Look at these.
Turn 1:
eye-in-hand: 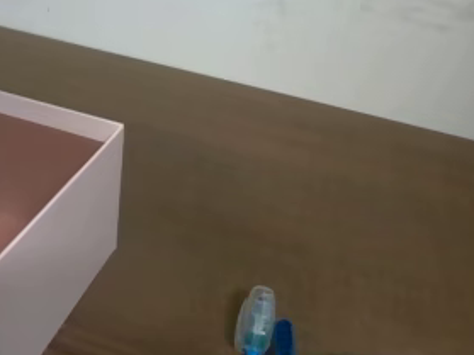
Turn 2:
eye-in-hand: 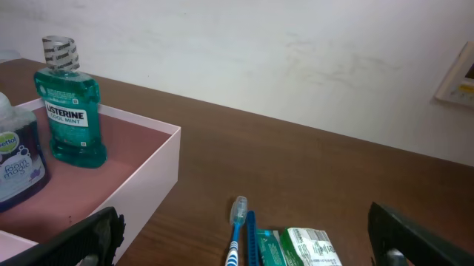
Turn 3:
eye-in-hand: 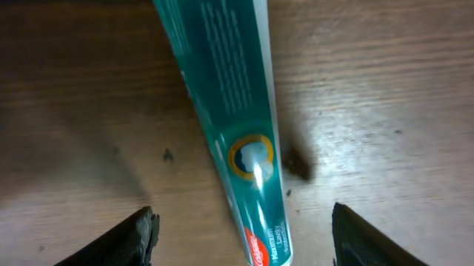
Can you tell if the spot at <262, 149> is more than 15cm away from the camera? No.
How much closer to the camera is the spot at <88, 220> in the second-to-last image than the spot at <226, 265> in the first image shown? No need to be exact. 30cm.
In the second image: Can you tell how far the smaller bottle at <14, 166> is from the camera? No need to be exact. 26cm.
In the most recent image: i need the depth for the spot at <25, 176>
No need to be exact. 10cm.
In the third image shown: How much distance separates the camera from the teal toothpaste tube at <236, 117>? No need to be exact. 7cm.
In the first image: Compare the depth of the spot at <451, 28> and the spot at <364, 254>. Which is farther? The spot at <451, 28>.
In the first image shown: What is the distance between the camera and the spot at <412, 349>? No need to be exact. 34cm.
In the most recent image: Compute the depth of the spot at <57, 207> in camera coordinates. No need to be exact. 10cm.
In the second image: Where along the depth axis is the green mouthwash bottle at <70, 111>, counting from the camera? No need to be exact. 30cm.
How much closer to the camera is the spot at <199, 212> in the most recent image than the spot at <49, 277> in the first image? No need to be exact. 16cm.
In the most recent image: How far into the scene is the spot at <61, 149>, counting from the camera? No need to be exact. 9cm.
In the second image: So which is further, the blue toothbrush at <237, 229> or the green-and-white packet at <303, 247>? The blue toothbrush.
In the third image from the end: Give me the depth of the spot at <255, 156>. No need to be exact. 50cm.
